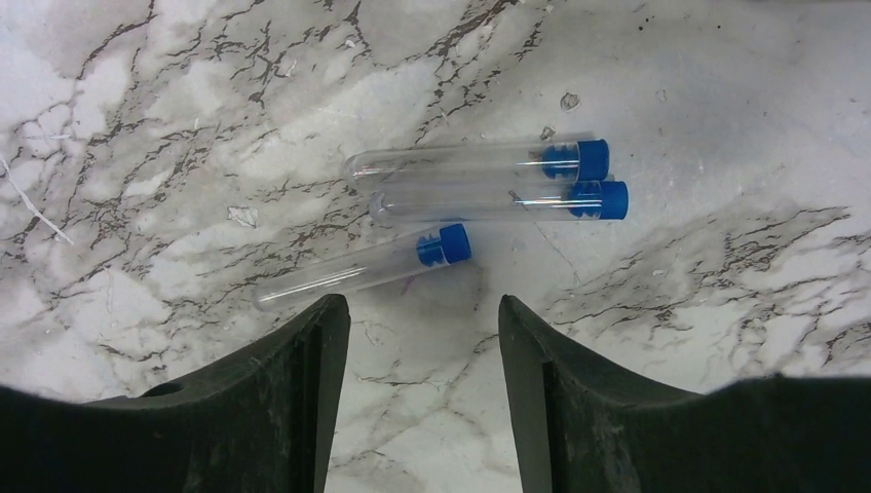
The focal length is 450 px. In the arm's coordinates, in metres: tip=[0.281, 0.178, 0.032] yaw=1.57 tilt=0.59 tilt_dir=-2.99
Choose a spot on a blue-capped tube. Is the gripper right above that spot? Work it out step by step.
Blue-capped tube: pixel (433, 249)
Going straight down, the gripper lands at: (429, 284)
Error right in the image ≈ 0.003 m
Error up in the image ≈ 0.016 m
Image right, in the arm's axes = (cos(yaw), sin(yaw)) = (cos(1.57), sin(1.57)) = (0.001, 1.000)
Image up, in the arm's axes = (-sin(yaw), cos(yaw)) = (-1.000, 0.001)
Move = error right × image right + error up × image up = 0.003 × (0.001, 1.000) + 0.016 × (-1.000, 0.001) = (-0.016, 0.003) m
Target = tip + move = (0.281, 0.178) + (-0.016, 0.003) = (0.265, 0.181) m
Distance to move = √((-0.016)² + 0.003²) = 0.016 m
Lined up (within 0.02 m)? 0.016 < 0.02, so yes
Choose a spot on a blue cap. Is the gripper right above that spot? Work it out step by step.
Blue cap: pixel (594, 151)
Going straight down, the gripper lands at: (429, 284)
Error right in the image ≈ 0.053 m
Error up in the image ≈ 0.049 m
Image right, in the arm's axes = (cos(yaw), sin(yaw)) = (cos(1.57), sin(1.57)) = (0.001, 1.000)
Image up, in the arm's axes = (-sin(yaw), cos(yaw)) = (-1.000, 0.001)
Move = error right × image right + error up × image up = 0.053 × (0.001, 1.000) + 0.049 × (-1.000, 0.001) = (-0.049, 0.053) m
Target = tip + move = (0.281, 0.178) + (-0.049, 0.053) = (0.232, 0.231) m
Distance to move = √((-0.049)² + 0.053²) = 0.072 m
Lined up (within 0.02 m)? 0.072 ≥ 0.02, so no
